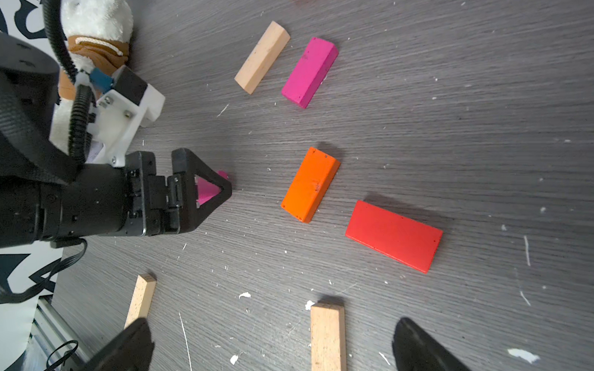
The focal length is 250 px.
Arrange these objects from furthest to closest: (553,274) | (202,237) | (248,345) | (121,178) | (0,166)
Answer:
(202,237), (248,345), (121,178), (553,274), (0,166)

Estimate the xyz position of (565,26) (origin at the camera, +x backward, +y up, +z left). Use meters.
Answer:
(-0.175, 0.095, -0.170)

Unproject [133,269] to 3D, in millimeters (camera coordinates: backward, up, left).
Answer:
(-367, -120, 253)

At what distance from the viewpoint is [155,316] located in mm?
324

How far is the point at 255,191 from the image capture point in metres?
0.275

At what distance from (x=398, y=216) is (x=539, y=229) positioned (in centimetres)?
7.7

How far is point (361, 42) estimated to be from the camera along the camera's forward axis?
242 millimetres

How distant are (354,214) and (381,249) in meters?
0.031

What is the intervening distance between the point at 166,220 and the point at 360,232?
0.159 meters

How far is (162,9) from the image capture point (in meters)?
0.453

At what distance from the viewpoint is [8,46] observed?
12.5 cm

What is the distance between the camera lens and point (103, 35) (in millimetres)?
422

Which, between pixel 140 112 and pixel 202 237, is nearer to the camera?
pixel 140 112

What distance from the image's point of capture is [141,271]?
357 millimetres

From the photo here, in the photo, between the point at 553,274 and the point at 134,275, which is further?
the point at 134,275

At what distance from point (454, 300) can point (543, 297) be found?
44 millimetres

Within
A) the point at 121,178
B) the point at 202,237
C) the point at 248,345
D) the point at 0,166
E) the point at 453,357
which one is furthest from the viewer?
the point at 202,237

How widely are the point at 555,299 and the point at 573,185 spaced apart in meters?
0.062

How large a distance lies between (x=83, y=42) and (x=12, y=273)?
479mm

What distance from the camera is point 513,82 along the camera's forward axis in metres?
0.182

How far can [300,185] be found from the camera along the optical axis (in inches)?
9.14

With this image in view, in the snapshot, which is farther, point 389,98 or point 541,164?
point 389,98

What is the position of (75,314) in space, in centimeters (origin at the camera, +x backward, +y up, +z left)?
(-43.7, -22.7, 41.8)
